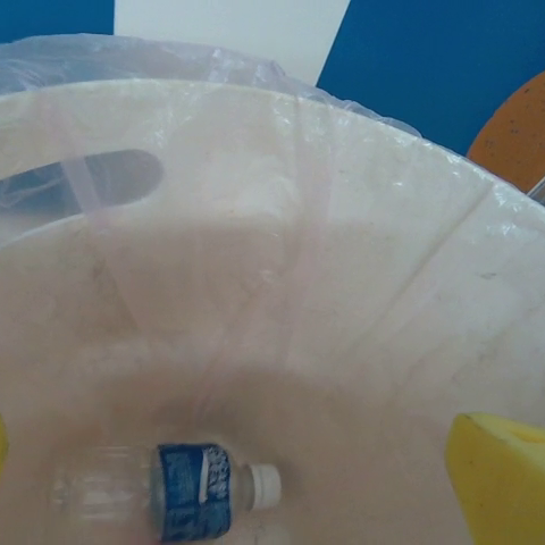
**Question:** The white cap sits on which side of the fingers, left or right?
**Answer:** right

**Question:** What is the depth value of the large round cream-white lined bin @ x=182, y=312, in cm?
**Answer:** 24.6 cm

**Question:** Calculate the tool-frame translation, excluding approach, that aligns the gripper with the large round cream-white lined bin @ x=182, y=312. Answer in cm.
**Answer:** left by 2.3 cm; down by 5.8 cm

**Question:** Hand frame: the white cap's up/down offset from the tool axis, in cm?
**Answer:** down by 20.3 cm

